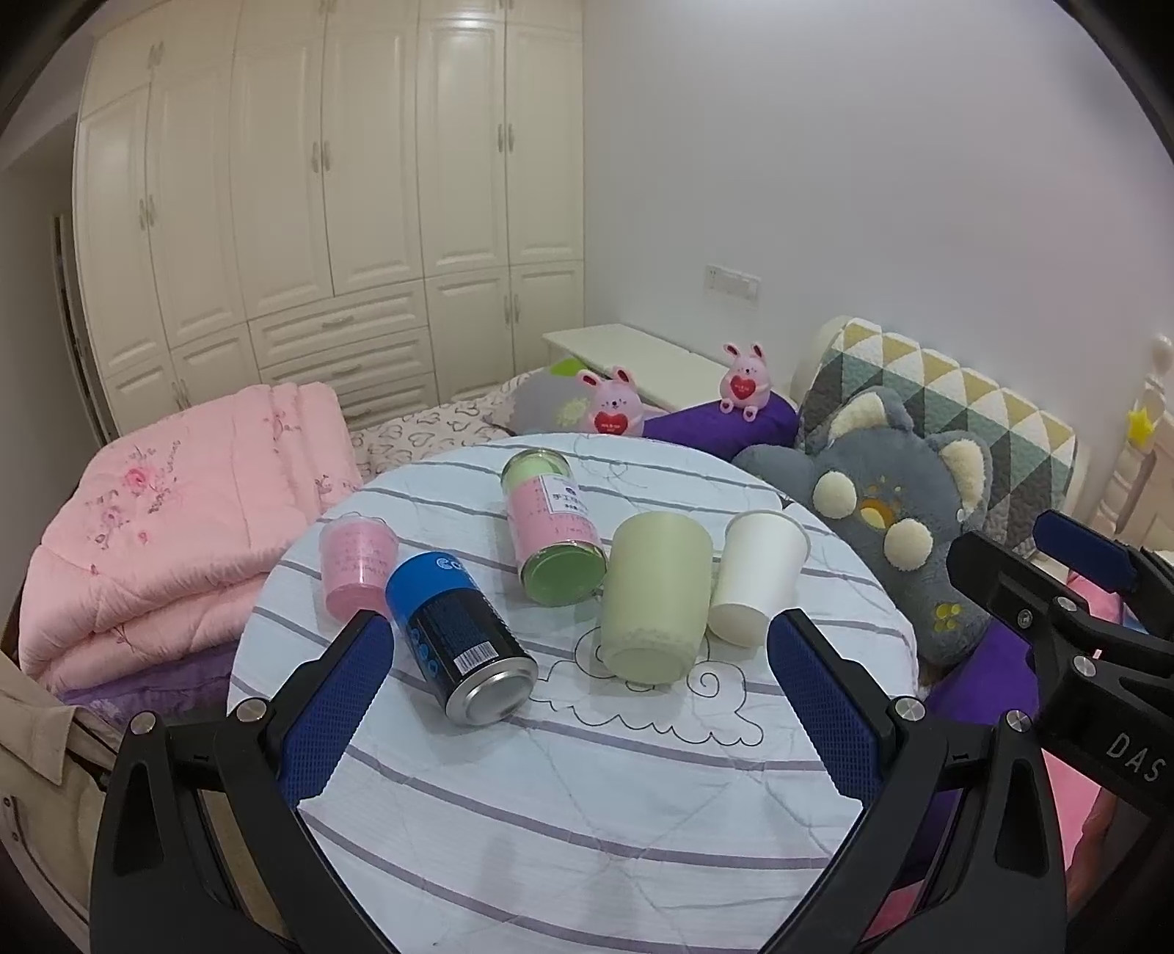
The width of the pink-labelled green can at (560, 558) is 61 millimetres.
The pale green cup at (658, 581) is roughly 70 millimetres across.
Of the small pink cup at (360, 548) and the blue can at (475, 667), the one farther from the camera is the small pink cup.
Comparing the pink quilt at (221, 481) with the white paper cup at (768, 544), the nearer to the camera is the white paper cup.
